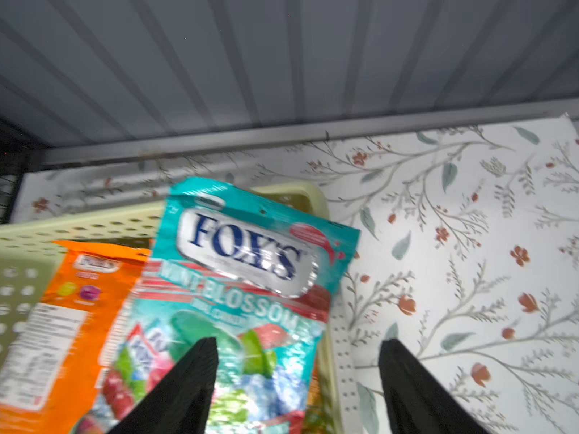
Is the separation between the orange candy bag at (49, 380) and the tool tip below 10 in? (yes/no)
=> yes
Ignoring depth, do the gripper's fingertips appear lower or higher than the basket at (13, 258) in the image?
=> lower
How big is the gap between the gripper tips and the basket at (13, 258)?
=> around 27.2 cm
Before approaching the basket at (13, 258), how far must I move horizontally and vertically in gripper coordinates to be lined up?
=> left by 24.8 cm, down by 3.7 cm
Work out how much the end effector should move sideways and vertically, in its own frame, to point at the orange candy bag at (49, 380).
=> left by 17.7 cm, down by 8.7 cm
